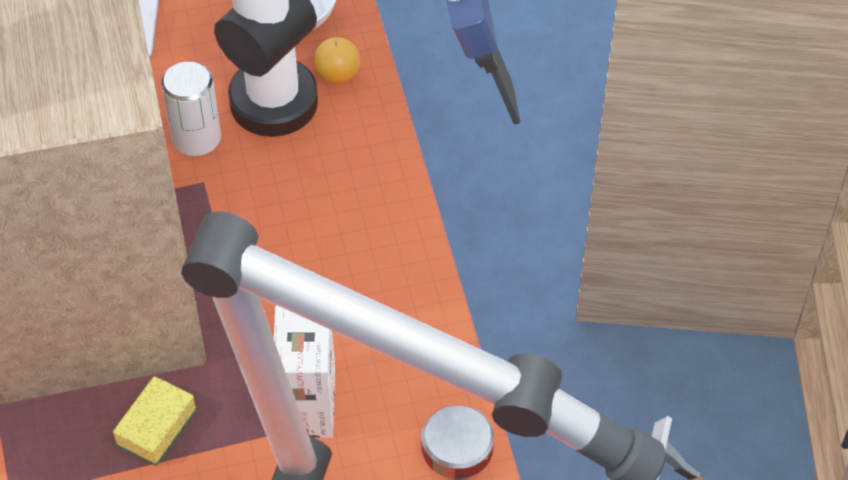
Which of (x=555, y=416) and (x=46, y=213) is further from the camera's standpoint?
(x=46, y=213)

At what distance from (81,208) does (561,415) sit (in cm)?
57.1

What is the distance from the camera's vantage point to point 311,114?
2.363m

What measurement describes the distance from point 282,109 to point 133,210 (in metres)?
0.500

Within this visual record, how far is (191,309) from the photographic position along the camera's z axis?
2.049 meters

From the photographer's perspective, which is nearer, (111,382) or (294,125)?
(111,382)

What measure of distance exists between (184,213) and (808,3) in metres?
0.878

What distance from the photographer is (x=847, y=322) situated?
283.6 cm

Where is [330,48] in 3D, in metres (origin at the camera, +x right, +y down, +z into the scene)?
(-0.126, -0.258, 2.373)

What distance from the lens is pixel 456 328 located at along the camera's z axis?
2180mm

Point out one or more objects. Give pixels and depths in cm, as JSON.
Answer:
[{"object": "can", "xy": [191, 108], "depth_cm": 225.4}]

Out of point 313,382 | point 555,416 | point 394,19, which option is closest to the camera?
point 555,416

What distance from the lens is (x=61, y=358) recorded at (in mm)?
2068

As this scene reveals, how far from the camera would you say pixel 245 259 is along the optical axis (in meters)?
1.576

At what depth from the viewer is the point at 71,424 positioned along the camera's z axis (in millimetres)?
2101

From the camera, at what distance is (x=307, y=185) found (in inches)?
90.94

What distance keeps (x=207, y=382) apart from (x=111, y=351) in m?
0.127

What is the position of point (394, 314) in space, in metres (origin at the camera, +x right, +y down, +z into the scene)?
(-0.027, 0.068, 1.608)
